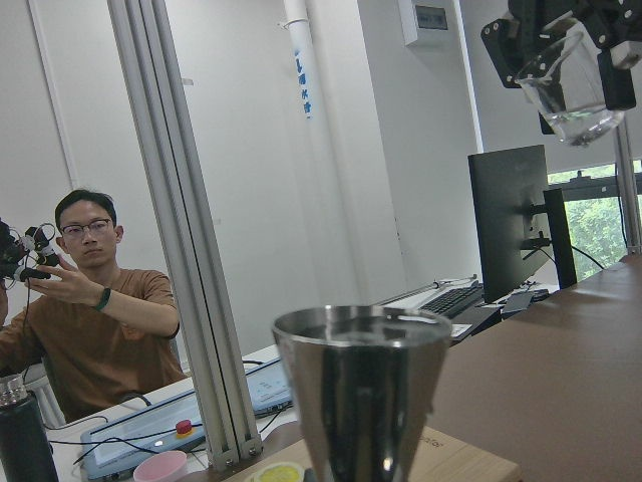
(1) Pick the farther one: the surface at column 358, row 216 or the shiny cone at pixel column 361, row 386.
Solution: the surface at column 358, row 216
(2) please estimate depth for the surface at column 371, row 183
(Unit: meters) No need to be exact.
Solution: roughly 2.56 meters
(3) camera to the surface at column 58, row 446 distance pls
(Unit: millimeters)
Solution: roughly 998 millimeters
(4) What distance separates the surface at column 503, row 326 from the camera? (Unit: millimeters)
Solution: roughly 920 millimeters
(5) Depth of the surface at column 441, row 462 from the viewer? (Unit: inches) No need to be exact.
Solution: roughly 20 inches
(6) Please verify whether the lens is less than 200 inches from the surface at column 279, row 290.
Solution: yes
